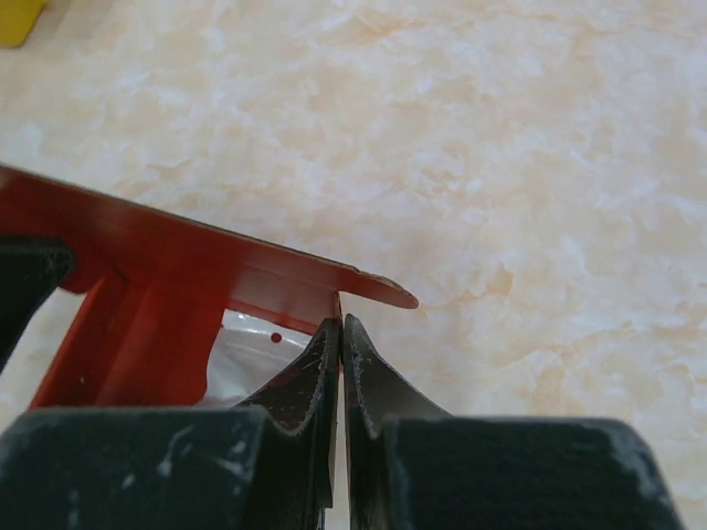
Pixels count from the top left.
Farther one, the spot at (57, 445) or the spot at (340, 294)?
The spot at (340, 294).
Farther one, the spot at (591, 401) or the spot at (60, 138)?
The spot at (60, 138).
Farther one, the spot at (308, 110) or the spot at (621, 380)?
The spot at (308, 110).
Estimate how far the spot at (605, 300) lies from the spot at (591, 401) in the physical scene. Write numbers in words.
Six centimetres.
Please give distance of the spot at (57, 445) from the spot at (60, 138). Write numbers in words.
Thirty-one centimetres.
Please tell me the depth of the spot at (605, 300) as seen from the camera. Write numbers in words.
Twenty-six centimetres.
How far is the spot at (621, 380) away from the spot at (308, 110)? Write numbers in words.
Twenty-five centimetres.
